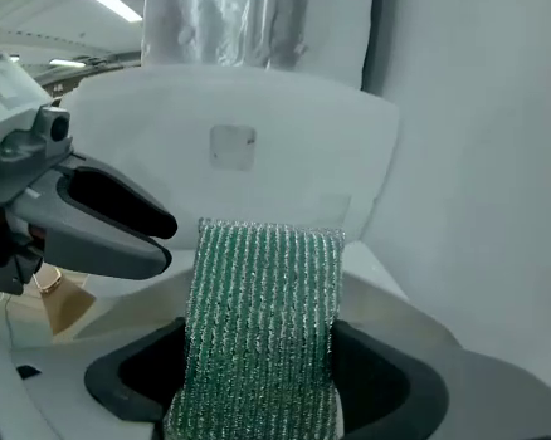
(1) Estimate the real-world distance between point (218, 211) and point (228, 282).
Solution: Around 0.202m, point to point.
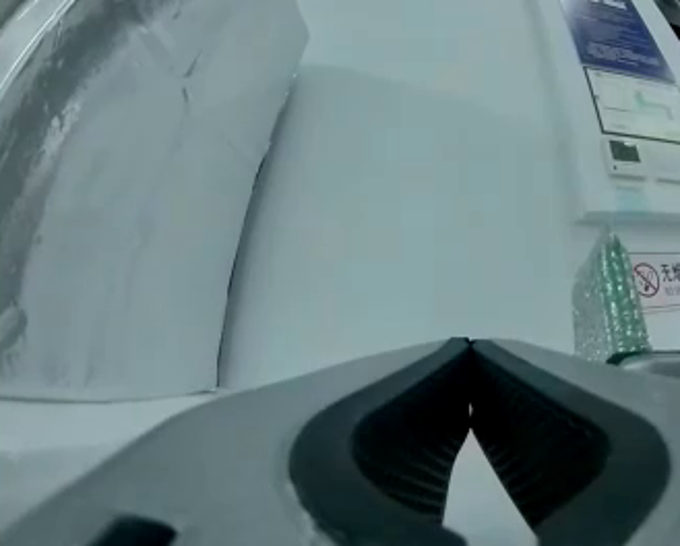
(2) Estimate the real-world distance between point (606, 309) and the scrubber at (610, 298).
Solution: Around 0.005m, point to point.
